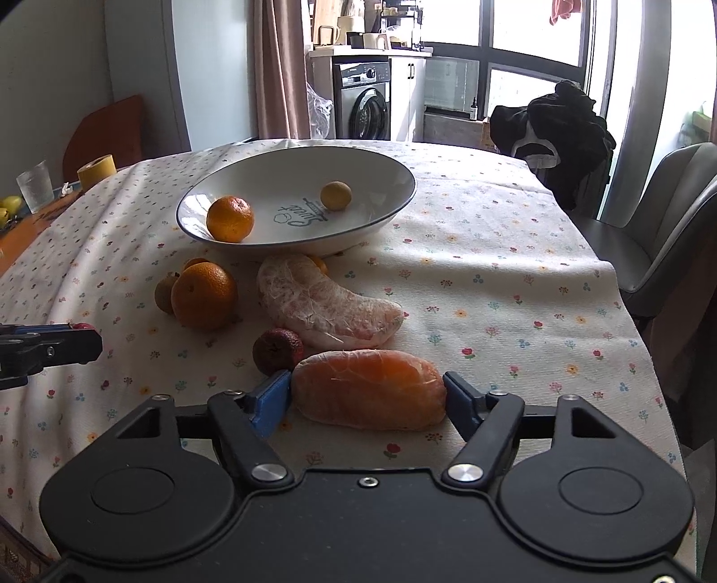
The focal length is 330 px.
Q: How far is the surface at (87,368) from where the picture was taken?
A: 6.5 in.
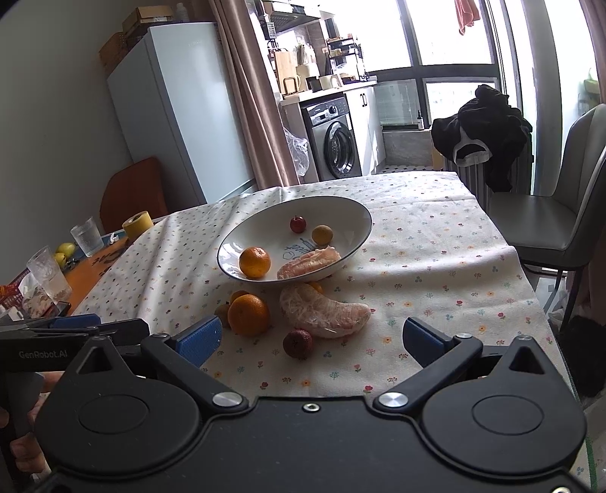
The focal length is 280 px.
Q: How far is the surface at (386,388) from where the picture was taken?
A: 7.7 in.
